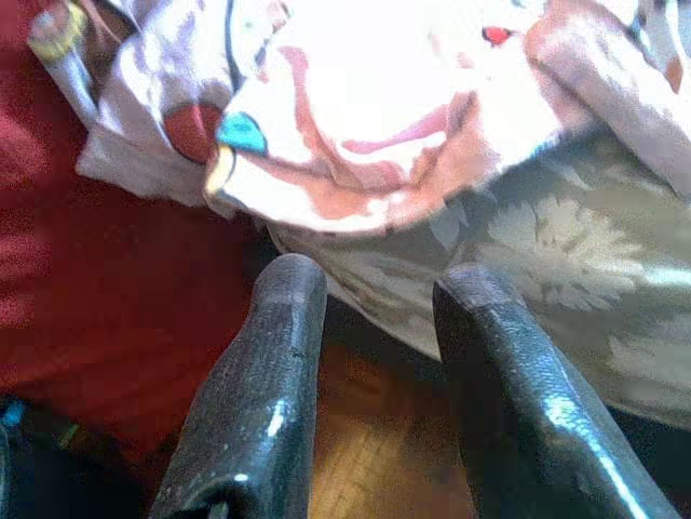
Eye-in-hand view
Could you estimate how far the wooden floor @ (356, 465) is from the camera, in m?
The camera is 0.609 meters from the wooden floor @ (356, 465).
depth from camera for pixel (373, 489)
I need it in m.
It's 0.588 meters away.
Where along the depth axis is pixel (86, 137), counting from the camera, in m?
Somewhere near 0.424 meters.
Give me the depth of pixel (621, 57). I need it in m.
0.267 meters from the camera.
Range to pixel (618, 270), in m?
0.293 meters or so.
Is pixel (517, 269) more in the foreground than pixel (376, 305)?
Yes
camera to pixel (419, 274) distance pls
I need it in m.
It's roughly 0.392 meters from the lens.
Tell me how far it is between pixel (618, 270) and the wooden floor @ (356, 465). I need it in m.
About 0.456 meters.
